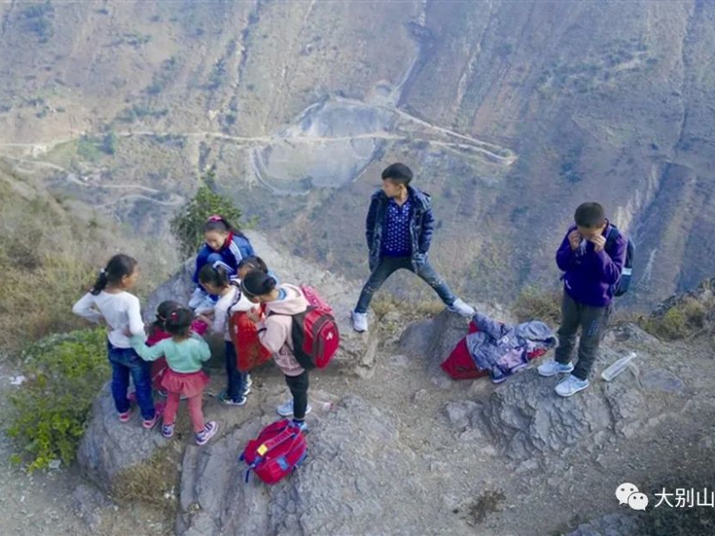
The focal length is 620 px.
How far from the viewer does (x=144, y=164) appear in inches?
2104

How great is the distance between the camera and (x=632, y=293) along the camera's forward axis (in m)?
34.0

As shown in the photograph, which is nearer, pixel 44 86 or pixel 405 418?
pixel 405 418

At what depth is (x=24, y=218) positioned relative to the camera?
28.4 ft

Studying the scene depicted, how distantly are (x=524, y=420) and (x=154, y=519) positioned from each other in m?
2.96

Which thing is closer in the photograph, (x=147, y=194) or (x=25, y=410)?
(x=25, y=410)

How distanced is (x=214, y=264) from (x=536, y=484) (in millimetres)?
2948

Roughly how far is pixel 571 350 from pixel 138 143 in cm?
5661

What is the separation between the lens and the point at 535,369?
17.3 ft

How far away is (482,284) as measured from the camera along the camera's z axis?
3809cm

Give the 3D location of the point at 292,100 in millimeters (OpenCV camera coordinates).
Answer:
(-6636, -16989, 62565)

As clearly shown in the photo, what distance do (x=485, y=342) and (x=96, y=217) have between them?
10230mm

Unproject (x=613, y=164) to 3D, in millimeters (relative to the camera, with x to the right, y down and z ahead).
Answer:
(18982, -7692, 45626)

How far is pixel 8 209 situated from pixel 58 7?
229 ft

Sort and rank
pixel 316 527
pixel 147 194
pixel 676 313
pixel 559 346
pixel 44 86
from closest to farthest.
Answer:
1. pixel 316 527
2. pixel 559 346
3. pixel 676 313
4. pixel 147 194
5. pixel 44 86

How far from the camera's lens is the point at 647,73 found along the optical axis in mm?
50790

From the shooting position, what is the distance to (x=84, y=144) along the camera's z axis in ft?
177

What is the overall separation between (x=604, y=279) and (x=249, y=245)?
2696 millimetres

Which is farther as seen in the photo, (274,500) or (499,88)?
(499,88)

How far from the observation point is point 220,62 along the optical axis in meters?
64.4

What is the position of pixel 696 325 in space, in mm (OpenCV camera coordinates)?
(3582, 610, 6490)

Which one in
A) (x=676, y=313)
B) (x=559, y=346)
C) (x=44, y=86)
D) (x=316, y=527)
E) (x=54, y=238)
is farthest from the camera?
(x=44, y=86)

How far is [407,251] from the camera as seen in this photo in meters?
5.29
